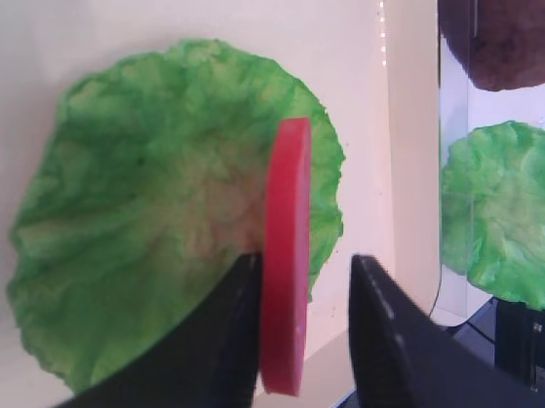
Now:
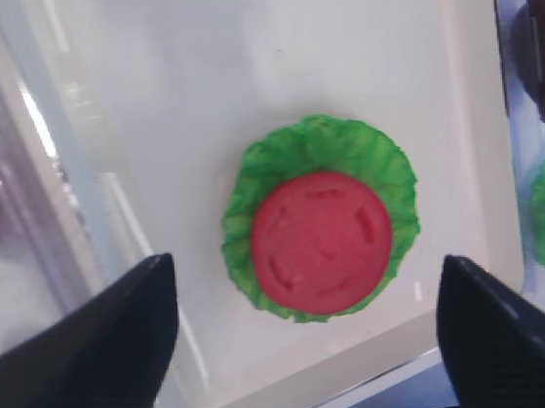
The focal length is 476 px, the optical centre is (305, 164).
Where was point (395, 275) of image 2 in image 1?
[310, 299]
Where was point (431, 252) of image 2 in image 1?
[339, 260]
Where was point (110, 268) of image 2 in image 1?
out of view
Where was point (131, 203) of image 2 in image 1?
out of view
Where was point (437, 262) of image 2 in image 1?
[344, 273]
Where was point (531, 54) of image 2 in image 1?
[466, 0]
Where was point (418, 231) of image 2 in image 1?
[341, 232]
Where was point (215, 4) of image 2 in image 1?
out of view
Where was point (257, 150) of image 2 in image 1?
[95, 90]
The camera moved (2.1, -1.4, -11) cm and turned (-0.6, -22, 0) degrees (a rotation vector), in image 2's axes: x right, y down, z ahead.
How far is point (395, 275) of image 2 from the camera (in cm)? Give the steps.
In image 1: (310, 299)
Lens distortion: small
Without the rotation = (310, 299) rotated by (0.6, 22, 0) degrees = (503, 305)
Disparity in x = 503 - 395 = 108 px
Pixels from centre = 503 - 305 = 198 px
Depth = (focal length * move right - pixels from centre * move ahead) / disparity = (476 * 2.1 - 198 * (-11)) / 108 = (999.6 - (-2178)) / 108 = 3177.6 / 108 = 29.4 cm
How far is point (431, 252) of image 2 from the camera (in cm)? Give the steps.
In image 1: (339, 260)
Lens distortion: small
Without the rotation = (339, 260) rotated by (0.6, 22, 0) degrees = (538, 265)
Disparity in x = 538 - 431 = 107 px
Pixels from centre = 538 - 305 = 233 px
Depth = (focal length * move right - pixels from centre * move ahead) / disparity = (476 * 2.1 - 233 * (-11)) / 107 = (999.6 - (-2563)) / 107 = 3562.6 / 107 = 33.3 cm
